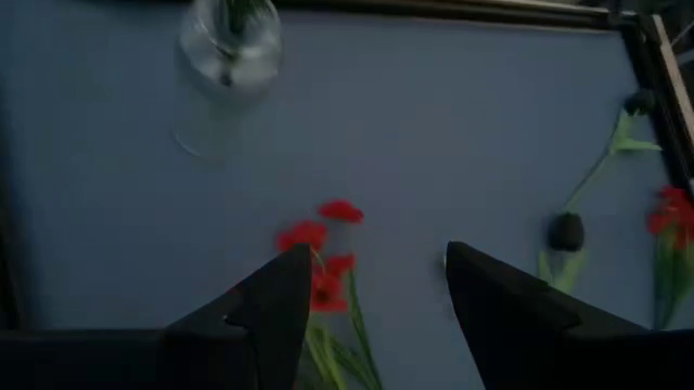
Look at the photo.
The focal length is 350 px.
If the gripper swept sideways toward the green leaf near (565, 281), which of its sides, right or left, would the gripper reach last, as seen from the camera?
right
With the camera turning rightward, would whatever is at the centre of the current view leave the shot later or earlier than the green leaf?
earlier
